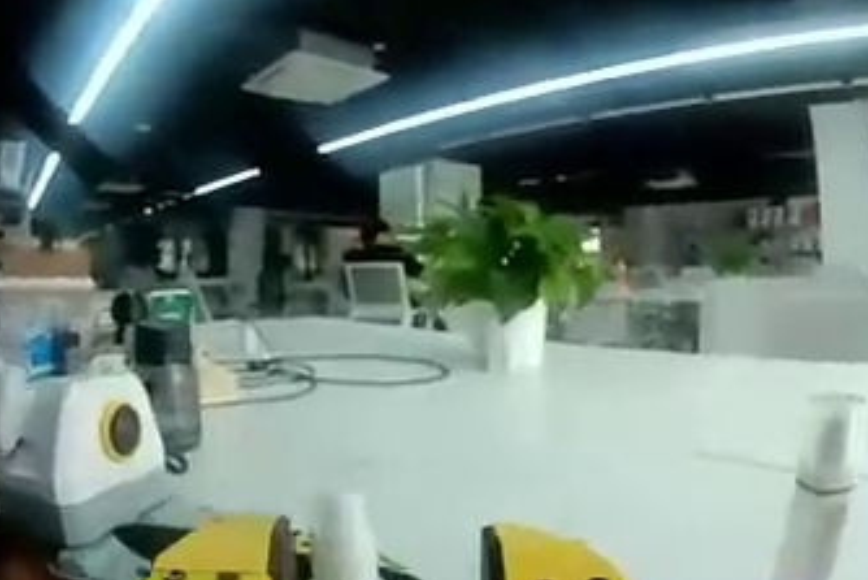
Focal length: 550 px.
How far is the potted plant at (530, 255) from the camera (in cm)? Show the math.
Actual size ~ 24.4 cm
Edge pixels: (465, 308), (572, 222)
Size in pixels = sqrt((572 - 465)**2 + (308 - 222)**2) = 137 px
Depth = focal length * actual size / size in pixels = 550 * 24.4 / 137 = 98.0 cm
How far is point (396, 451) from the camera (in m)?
0.555
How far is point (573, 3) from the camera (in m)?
3.168
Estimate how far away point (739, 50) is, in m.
3.164
